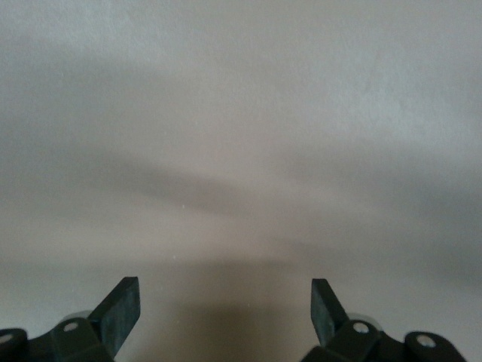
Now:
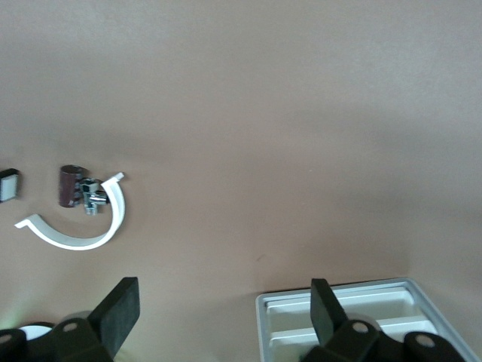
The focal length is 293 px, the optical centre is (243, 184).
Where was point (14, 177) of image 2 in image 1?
out of view
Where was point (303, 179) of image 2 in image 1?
[172, 221]
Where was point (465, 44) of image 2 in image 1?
[431, 25]
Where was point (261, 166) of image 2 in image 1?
[104, 193]
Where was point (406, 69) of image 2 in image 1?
[336, 56]
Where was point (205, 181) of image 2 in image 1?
[15, 207]
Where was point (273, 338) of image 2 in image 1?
out of view
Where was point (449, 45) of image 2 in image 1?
[407, 24]
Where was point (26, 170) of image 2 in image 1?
out of view
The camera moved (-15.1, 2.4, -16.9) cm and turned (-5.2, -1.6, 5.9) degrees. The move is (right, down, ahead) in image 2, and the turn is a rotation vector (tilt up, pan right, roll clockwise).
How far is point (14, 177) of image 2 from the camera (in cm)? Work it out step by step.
Same point in image 1: out of view, so can't triangulate
Estimated depth ≈ 44.6 cm
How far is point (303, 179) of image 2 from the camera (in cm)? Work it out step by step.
Same point in image 1: (172, 221)
Lens distortion: small
Without the rotation = (172, 221) rotated by (5.2, 1.6, -5.9) degrees = (184, 201)
Disparity in x = 184 - 303 = -119 px
Pixels from centre = 184 - 243 = -59 px
Depth = (focal length * move right - pixels from centre * move ahead) / disparity = (293 * (-15.1) - (-59) * (-16.9)) / (-119) = (-4424.3 - 997.1) / (-119) = -5421.4 / (-119) = 45.6 cm
